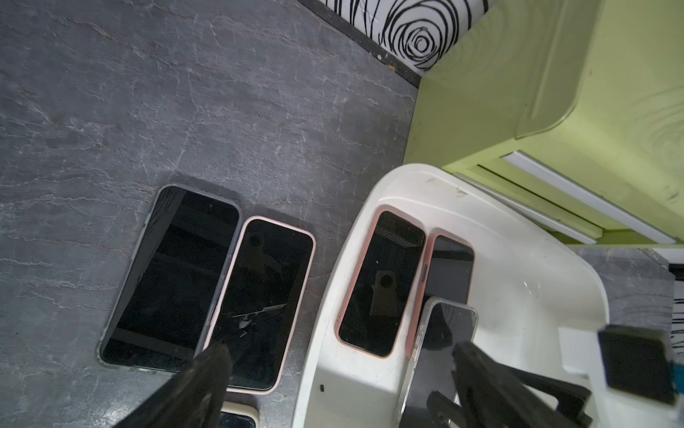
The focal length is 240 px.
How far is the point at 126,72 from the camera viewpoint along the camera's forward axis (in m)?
0.223

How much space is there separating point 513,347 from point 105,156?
1.709 ft

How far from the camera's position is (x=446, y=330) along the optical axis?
0.960 ft

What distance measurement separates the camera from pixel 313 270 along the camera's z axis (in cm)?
26.2

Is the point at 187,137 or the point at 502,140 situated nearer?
the point at 502,140

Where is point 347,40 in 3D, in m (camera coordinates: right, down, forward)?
(0.009, -0.207, 0.301)

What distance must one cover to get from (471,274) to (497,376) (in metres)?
0.280

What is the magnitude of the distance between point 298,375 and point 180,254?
162 millimetres

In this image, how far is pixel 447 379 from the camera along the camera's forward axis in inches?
11.27

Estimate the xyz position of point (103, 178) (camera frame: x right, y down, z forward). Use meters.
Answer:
(-0.209, -0.032, 0.211)

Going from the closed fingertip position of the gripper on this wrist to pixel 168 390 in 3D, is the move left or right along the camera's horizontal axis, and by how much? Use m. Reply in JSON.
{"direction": "left", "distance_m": 0.049}

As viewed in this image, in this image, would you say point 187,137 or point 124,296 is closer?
point 124,296

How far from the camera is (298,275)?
247mm

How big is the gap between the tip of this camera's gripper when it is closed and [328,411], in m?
0.211

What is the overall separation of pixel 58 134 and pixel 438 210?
0.372 meters

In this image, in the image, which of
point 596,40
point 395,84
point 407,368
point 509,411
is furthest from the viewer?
point 395,84

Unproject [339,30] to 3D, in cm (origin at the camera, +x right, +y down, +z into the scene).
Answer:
(0.0, -21.9, 30.1)

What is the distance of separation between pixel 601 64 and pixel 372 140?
0.196m

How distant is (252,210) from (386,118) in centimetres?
19.8

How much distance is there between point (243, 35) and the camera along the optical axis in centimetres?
26.0

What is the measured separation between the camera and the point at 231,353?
0.727ft

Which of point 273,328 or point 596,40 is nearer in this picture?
point 596,40

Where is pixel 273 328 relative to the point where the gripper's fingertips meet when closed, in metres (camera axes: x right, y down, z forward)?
(-0.065, 0.052, 0.139)

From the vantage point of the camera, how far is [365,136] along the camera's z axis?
29.7 cm

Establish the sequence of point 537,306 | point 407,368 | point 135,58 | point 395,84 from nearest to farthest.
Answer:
point 135,58 → point 407,368 → point 395,84 → point 537,306

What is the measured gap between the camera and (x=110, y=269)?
0.206 m

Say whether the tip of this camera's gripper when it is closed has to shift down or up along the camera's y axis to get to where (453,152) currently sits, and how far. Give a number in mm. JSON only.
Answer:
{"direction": "up", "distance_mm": 107}
